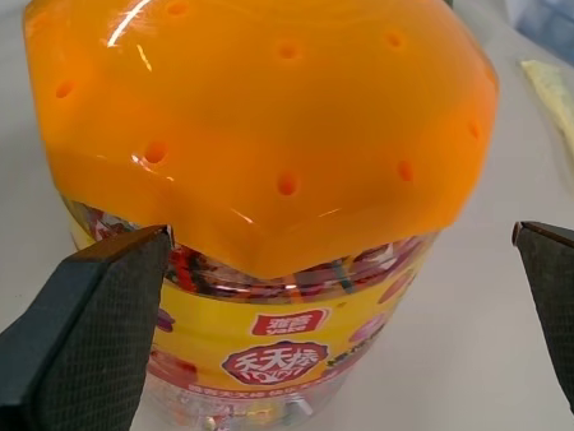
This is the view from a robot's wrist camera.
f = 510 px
What's the spatial distance between the point at [572, 313] and the point at [389, 88]?
A: 6.2 cm
B: 14.3 cm
C: 9.4 cm
A
The point at [227, 333] — depth?
A: 28.8 cm
B: 14.9 cm
B
Given 3.3 cm, is the point at [572, 313] nearer the camera than that?
A: Yes
B: No
B
What's nearer the camera in this picture, the point at [380, 292] or the point at [450, 170]?
A: the point at [450, 170]
B: the point at [380, 292]
A
If I drew a straight line from the point at [114, 351] to the point at [450, 170], how long would it be?
A: 15.4 cm
B: 28.1 cm
C: 8.4 cm
D: 51.3 cm
C
